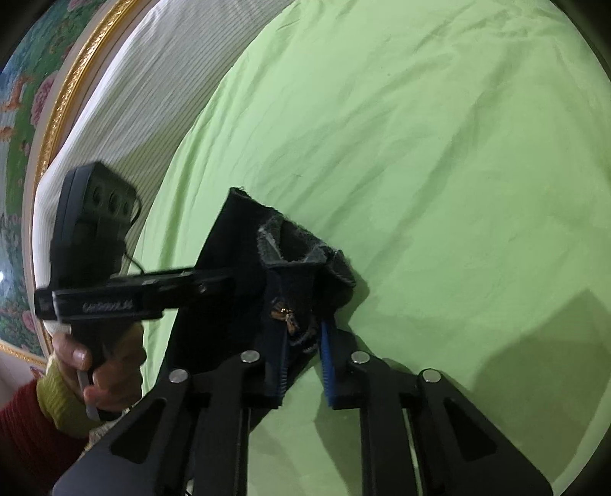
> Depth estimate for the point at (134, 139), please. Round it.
15 inches
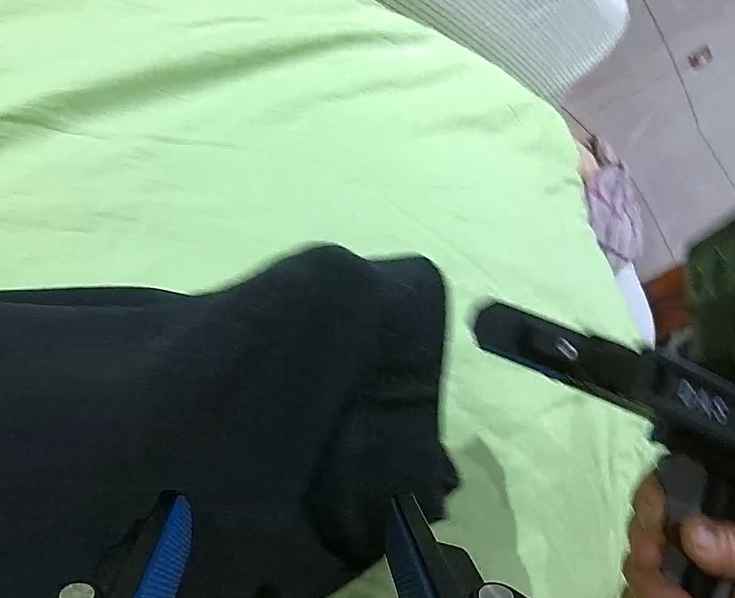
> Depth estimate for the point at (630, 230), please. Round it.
58 inches
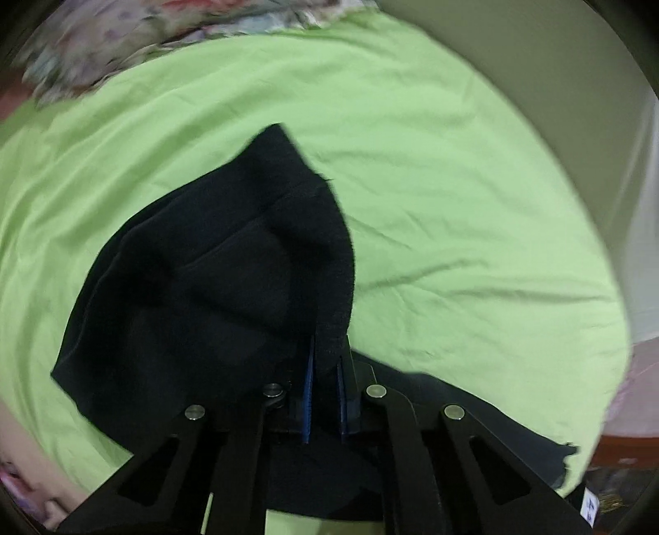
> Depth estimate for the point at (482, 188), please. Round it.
11 inches
